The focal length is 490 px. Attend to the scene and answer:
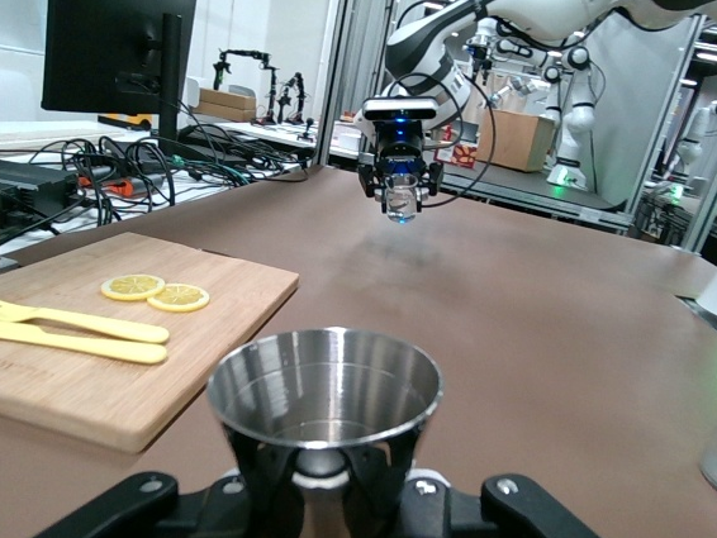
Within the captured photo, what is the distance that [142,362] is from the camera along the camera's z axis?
37.5 centimetres

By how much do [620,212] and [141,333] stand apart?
2.197 metres

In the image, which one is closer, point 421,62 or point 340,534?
point 340,534

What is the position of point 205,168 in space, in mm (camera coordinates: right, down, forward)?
(-346, -228, 1118)

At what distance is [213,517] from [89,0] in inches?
42.07

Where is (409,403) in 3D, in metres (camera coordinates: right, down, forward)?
(0.011, 0.029, 0.107)

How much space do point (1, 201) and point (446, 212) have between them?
3.156 feet

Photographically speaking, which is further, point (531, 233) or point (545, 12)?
point (531, 233)

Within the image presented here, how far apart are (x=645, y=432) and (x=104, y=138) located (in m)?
0.955

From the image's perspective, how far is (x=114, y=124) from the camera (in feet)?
5.155

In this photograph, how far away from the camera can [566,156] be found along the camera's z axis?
9.164ft

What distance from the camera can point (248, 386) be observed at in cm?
11.0

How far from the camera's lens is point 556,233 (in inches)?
51.27

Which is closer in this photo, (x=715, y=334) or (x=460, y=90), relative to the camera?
(x=460, y=90)

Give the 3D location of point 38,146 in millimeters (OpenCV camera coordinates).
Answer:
(-685, -263, 1054)

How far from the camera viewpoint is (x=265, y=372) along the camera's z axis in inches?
4.46

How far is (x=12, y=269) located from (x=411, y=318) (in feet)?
1.415

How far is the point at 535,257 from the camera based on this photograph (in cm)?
100.6

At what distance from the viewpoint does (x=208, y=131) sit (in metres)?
1.357

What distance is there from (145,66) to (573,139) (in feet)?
7.900

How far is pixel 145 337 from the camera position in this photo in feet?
1.306

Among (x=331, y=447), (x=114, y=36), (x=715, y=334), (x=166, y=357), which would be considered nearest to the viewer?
(x=331, y=447)

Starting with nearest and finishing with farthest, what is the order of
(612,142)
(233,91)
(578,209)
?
(578,209) → (612,142) → (233,91)
